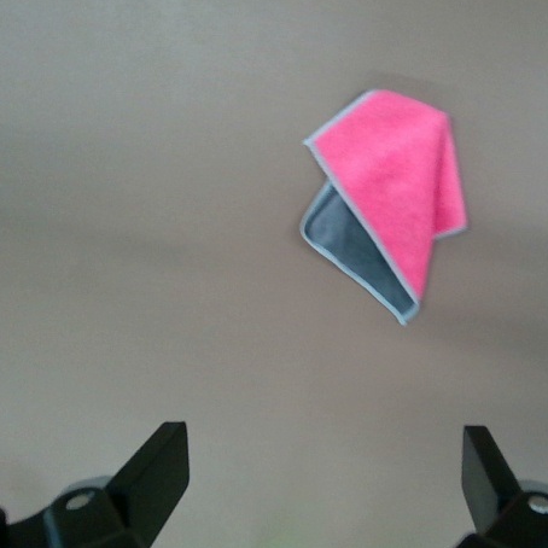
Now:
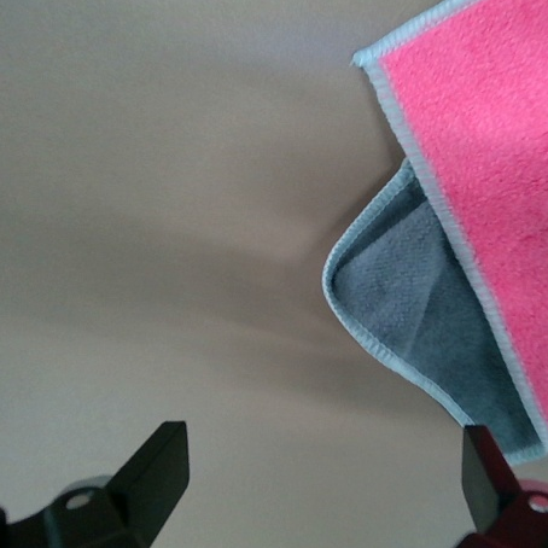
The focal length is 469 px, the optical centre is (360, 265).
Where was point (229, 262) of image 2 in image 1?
[264, 229]
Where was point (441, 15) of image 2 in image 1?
[331, 124]
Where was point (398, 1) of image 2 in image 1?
[316, 121]
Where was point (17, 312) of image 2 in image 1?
[177, 263]
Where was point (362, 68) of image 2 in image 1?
[306, 145]
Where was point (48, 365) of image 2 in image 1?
[189, 287]
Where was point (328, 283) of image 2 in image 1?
[304, 231]
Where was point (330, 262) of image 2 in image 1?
[303, 223]
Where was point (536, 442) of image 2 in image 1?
[412, 302]
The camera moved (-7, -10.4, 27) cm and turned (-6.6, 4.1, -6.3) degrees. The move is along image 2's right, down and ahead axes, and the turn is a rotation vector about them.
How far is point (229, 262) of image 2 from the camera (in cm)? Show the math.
In image 1: (264, 229)
Lens distortion: small
With the camera's turn undone = (264, 229) rotated by (6.6, -4.1, 6.3) degrees = (234, 160)
Disparity in y = 160 − 262 = -102 px
Pixels from centre = 160 − 265 = -105 px
Depth = (focal length × move down − pixels from centre × move ahead) / disparity = (469 × (-10.4) − (-105) × 27) / (-102) = (-4877.6 − (-2835)) / (-102) = -2042.6 / (-102) = 20.0 cm
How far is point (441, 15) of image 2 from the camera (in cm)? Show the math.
In image 1: (331, 124)
Lens distortion: small
With the camera's turn undone = (331, 124) rotated by (6.6, -4.1, 6.3) degrees = (315, 57)
Disparity in x = 315 − 441 = -126 px
Pixels from centre = 315 − 360 = -45 px
Depth = (focal length × move right − pixels from centre × move ahead) / disparity = (469 × (-7) − (-45) × 27) / (-126) = (-3283 − (-1215)) / (-126) = -2068 / (-126) = 16.4 cm
